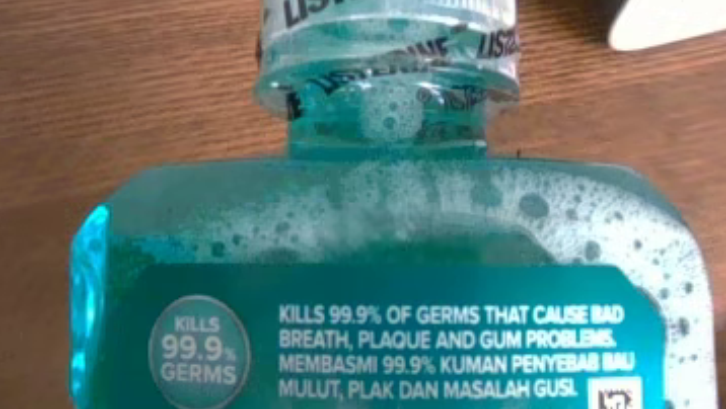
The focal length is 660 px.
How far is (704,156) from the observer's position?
206mm

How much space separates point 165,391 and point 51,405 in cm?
13.9

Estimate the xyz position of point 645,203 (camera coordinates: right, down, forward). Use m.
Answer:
(0.029, 0.000, 0.067)

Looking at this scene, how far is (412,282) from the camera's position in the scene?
6.3cm

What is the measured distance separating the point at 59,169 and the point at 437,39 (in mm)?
154

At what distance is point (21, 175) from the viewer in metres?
0.193

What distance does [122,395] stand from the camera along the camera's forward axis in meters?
0.066

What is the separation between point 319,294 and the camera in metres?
0.063

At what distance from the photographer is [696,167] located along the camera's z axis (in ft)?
0.674

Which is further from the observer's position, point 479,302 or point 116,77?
point 116,77

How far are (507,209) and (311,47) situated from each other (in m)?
0.029

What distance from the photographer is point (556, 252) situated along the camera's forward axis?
6.4cm

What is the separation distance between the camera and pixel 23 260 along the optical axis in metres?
0.188

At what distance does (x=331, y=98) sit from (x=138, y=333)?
0.107 ft

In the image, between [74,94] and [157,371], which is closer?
[157,371]

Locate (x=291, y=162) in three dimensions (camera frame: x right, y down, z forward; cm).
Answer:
(-0.8, -0.4, 7.1)

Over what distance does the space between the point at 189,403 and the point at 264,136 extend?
14.3 cm

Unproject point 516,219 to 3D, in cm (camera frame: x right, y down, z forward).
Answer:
(1.5, 0.2, 6.4)

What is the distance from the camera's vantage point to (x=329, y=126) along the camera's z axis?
0.249 ft
